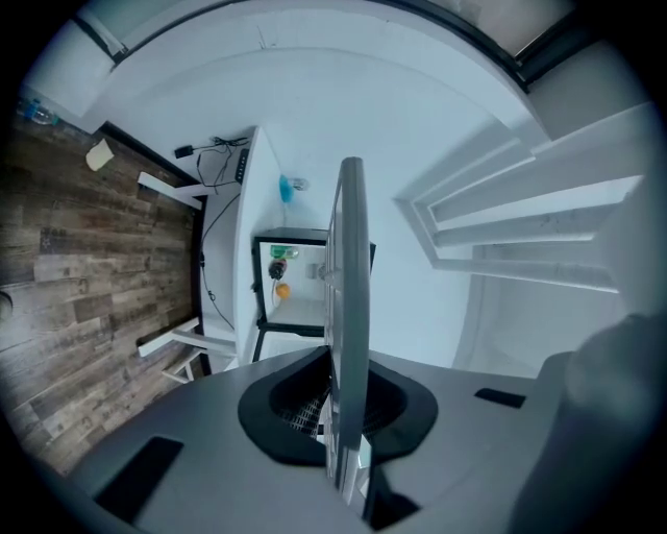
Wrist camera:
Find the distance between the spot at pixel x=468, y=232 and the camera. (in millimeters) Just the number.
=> 844
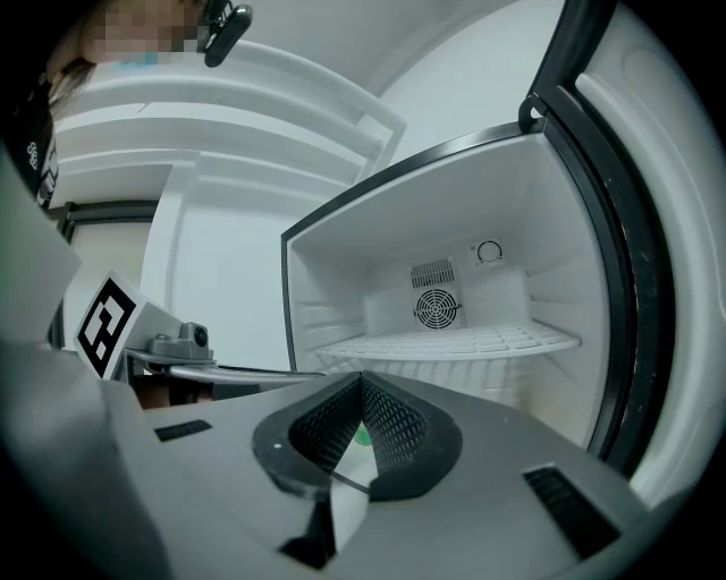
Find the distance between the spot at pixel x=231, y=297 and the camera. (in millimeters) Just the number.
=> 564
